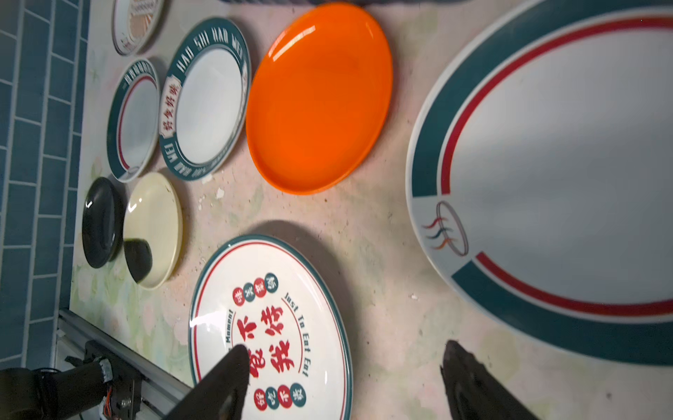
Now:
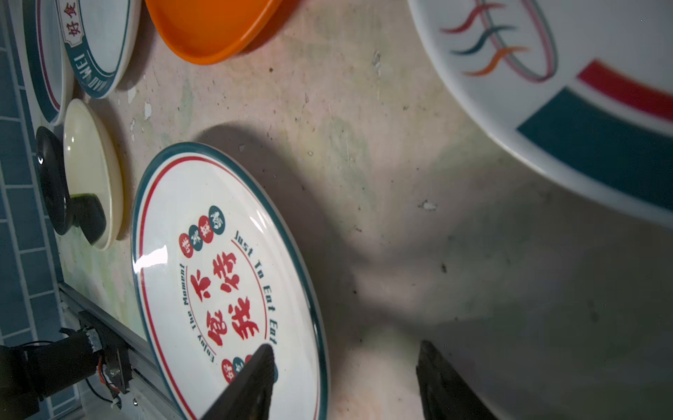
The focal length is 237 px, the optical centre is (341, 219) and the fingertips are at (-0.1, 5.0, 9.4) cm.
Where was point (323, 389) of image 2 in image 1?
[347, 410]
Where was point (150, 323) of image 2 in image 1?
[195, 356]
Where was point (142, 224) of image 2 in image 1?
[207, 278]
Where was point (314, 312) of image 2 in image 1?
[345, 353]
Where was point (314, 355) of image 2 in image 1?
[341, 386]
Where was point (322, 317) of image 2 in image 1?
[351, 359]
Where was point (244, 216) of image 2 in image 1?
[297, 284]
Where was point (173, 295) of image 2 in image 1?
[218, 334]
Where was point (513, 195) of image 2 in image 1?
[454, 299]
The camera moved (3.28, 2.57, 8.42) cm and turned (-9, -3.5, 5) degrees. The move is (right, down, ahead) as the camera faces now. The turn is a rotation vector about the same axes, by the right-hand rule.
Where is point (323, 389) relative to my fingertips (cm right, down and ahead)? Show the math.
Same point in image 1: (347, 410)
Lens distortion: small
With the camera's turn undone = (347, 410) rotated by (9, 3.5, -5) degrees = (374, 354)
Disparity in x = 374 - 323 = 51 px
Pixels from centre = 374 - 341 = 33 px
Depth = (focal length * move right - pixels from centre * move ahead) / disparity = (237 * 3.28 - 33 * 8.42) / 51 = (777.36 - 277.86) / 51 = 499.5 / 51 = 9.8 cm
Right of the camera ≈ -0.8 cm
Down from the camera ≈ 6.6 cm
From the fingertips = (right, down, depth) - fingertips = (-0.8, 6.6, 9.8) - (-0.1, 5.0, 9.4) = (-0.7, 1.6, 0.4) cm
Between the fingers? maybe
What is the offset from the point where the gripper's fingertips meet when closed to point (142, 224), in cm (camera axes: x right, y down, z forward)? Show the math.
Same point in image 1: (207, 278)
Lens distortion: small
With the camera's turn undone = (207, 278) rotated by (9, 3.5, -5) degrees = (233, 249)
Disparity in x = 233 - 142 = 91 px
Pixels from centre = 233 - 341 = -108 px
Depth = (focal length * move right - pixels from centre * move ahead) / disparity = (237 * 3.28 - (-108) * 8.42) / 91 = (777.36 - (-909.36)) / 91 = 1686.72 / 91 = 18.5 cm
Right of the camera ≈ -15.7 cm
Down from the camera ≈ 0.3 cm
From the fingertips = (right, down, depth) - fingertips = (-15.7, 0.3, 18.5) - (-0.1, 5.0, 9.4) = (-15.6, -4.7, 9.1) cm
Between the fingers? no
